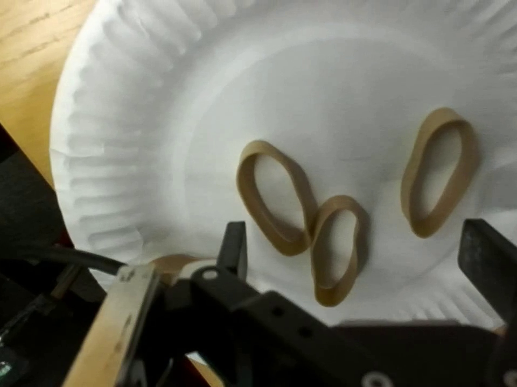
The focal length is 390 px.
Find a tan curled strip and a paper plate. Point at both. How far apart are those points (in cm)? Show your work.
Tan curled strip: at (444, 120), depth ~ 15.5 cm
Paper plate: at (197, 77), depth ~ 14.7 cm
Difference in the image plane ~ 9.6 cm
Depth difference = 15.5 - 14.7 = 0.8 cm
Total distance = sqrt(difference in the image plane**2 + depth difference**2) = sqrt(9.6**2 + 0.8**2) = 9.6 cm
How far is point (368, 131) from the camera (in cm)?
16.2
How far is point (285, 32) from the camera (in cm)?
14.3
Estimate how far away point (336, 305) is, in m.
0.196
